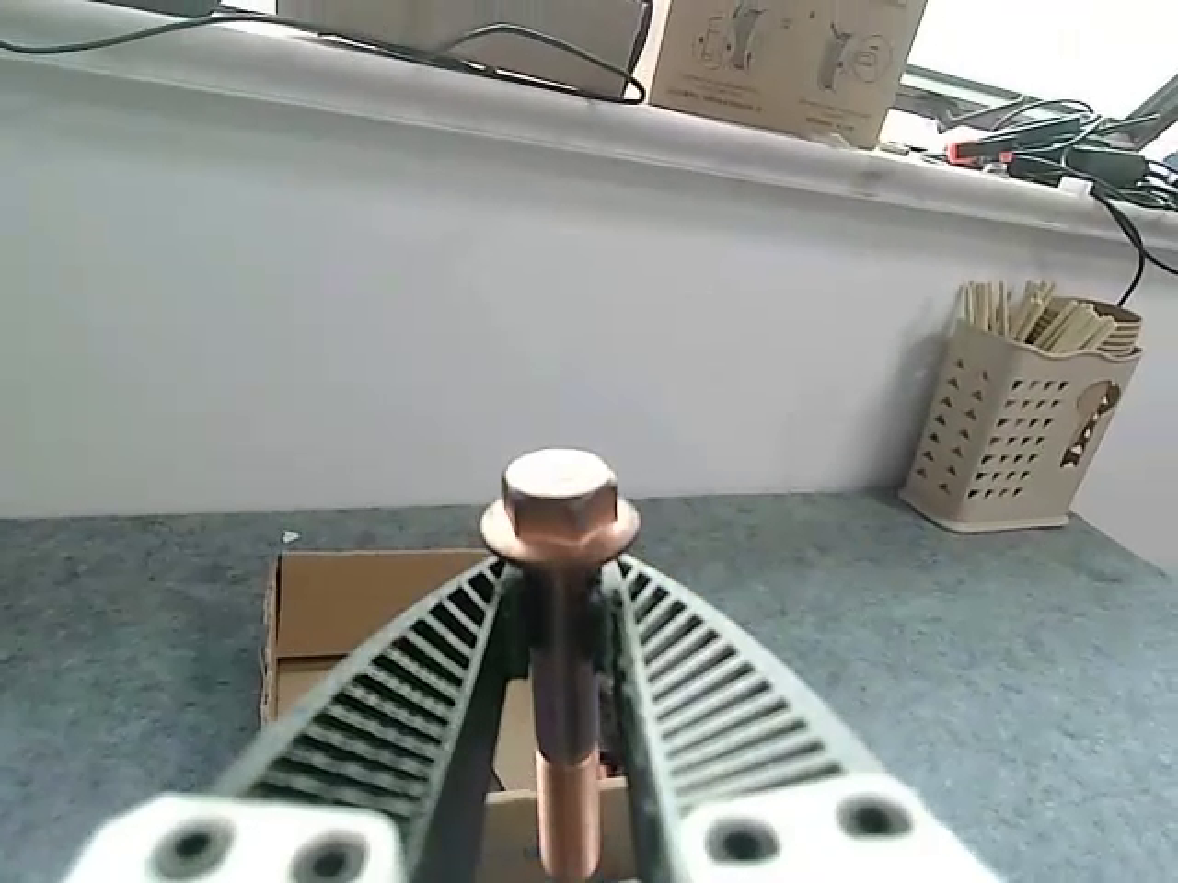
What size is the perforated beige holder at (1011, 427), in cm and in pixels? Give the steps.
Actual span ≈ 15.4 cm
Edge pixels: (984, 531), (1042, 354)
Span in pixels = sqrt((1042 - 984)^2 + (531 - 354)^2) = 186 px
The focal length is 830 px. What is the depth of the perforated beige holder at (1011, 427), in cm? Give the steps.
Depth = focal length * actual span / span in pixels = 830 * 15.4 / 186 = 68.7 cm
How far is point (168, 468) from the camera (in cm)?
48.2
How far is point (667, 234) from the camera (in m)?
0.535
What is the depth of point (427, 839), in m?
0.079
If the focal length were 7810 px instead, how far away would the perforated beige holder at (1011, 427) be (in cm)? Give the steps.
Depth = focal length * actual span / span in pixels = 7810 * 15.4 / 186 = 646.6 cm
